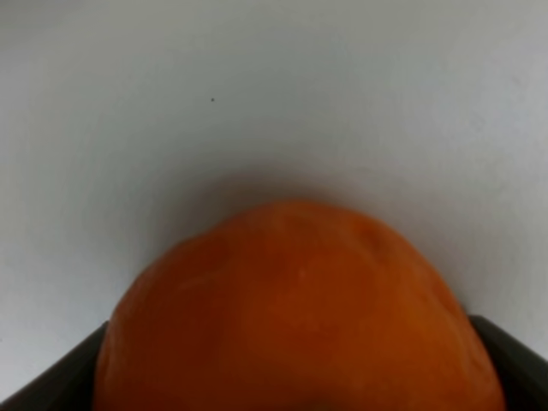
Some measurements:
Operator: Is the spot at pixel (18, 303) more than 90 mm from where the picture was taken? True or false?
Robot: True.
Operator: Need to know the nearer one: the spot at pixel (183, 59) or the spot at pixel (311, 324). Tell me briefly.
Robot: The spot at pixel (311, 324), by the look of it.
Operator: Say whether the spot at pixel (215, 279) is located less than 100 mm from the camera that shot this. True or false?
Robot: True.
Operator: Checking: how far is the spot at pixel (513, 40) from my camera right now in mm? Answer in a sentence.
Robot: I'd say 104 mm.
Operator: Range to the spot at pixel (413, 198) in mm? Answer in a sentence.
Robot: That's 115 mm.
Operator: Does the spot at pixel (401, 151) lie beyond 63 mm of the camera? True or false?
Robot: True.
